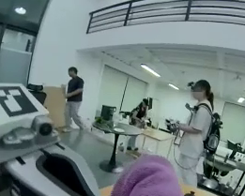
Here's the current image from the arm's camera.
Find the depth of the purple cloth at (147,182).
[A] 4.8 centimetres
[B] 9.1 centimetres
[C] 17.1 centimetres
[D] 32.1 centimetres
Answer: B
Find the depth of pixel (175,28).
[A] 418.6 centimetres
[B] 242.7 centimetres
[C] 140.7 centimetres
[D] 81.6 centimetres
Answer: B
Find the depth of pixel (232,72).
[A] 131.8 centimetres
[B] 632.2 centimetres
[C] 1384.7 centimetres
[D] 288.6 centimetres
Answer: D
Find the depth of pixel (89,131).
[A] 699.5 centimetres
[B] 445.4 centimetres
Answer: B
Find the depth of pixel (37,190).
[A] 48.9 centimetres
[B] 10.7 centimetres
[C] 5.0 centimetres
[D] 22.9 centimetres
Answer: B
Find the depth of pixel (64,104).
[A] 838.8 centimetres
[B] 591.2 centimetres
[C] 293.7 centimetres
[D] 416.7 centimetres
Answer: D
